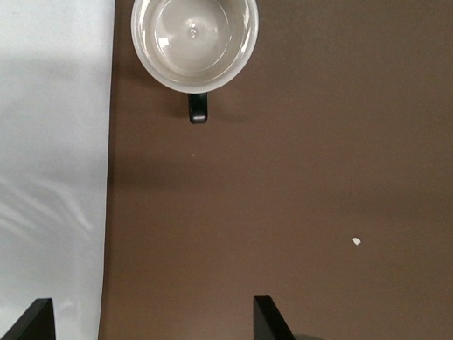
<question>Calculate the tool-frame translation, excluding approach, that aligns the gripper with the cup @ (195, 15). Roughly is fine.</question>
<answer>3 centimeters right, 20 centimeters up.</answer>
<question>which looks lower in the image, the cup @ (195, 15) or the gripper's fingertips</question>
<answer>The gripper's fingertips.</answer>
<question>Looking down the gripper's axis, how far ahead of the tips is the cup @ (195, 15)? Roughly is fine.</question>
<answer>18 centimeters.</answer>
